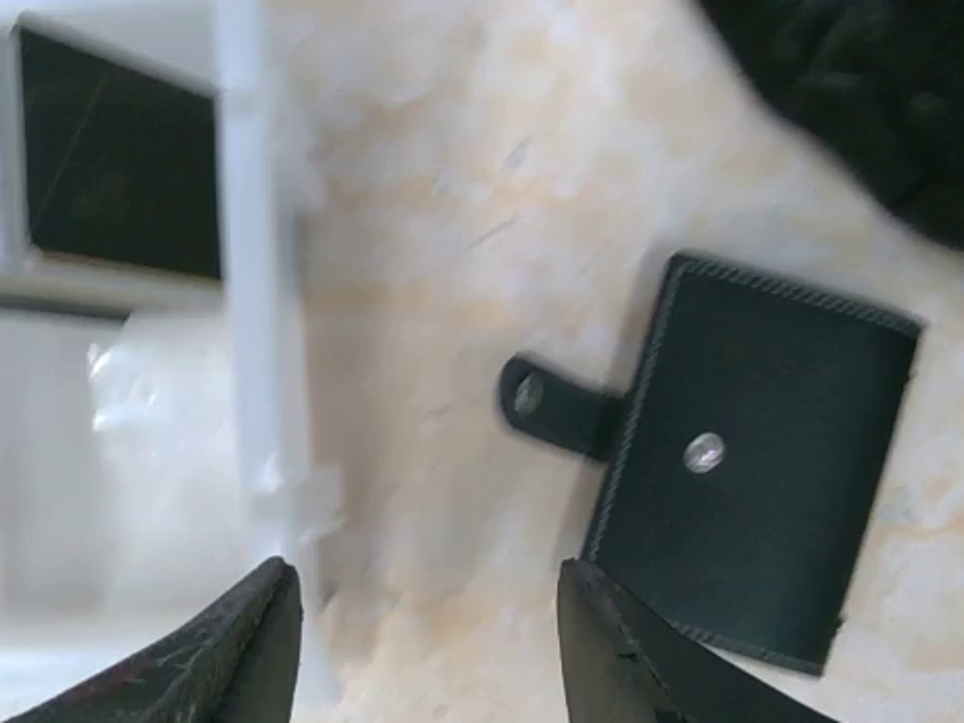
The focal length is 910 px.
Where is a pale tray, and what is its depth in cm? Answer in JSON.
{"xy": [271, 256], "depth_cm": 20.1}
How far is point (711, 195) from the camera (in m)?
0.271
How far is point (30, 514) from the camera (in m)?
0.280
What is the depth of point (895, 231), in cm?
26.8
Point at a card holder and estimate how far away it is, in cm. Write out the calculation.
Location: (753, 464)
Endpoints: (499, 391), (872, 498)
Span in the image = sqrt((872 - 499)^2 + (498 - 391)^2) = 388 px
Real span: about 11.0 cm
Depth = focal length * real span / span in the image = 910 * 11.0 / 388 = 25.8 cm
